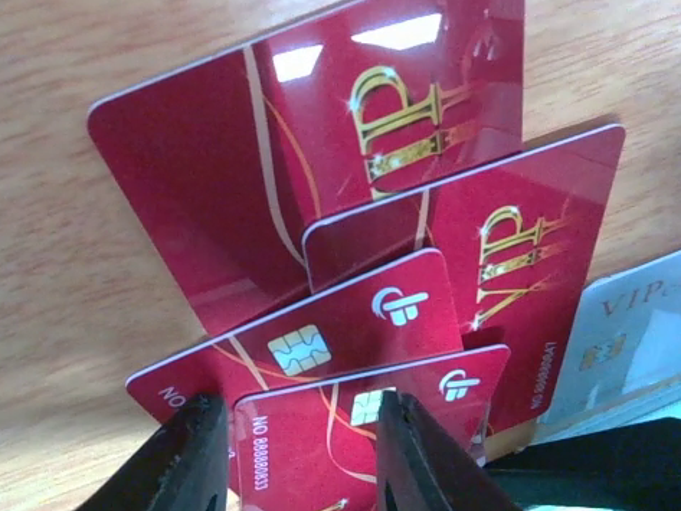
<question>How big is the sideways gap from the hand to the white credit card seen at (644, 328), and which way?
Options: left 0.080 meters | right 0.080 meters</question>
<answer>right 0.080 meters</answer>
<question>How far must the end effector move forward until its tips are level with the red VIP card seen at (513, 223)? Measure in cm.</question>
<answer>1.1 centimeters</answer>
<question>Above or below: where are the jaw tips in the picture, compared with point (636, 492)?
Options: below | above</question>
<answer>above</answer>
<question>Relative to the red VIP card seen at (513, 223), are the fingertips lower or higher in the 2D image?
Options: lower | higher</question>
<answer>lower</answer>
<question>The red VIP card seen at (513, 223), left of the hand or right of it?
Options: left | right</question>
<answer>right</answer>
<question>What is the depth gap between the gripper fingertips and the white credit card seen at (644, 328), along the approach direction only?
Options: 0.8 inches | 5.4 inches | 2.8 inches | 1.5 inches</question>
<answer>1.5 inches</answer>
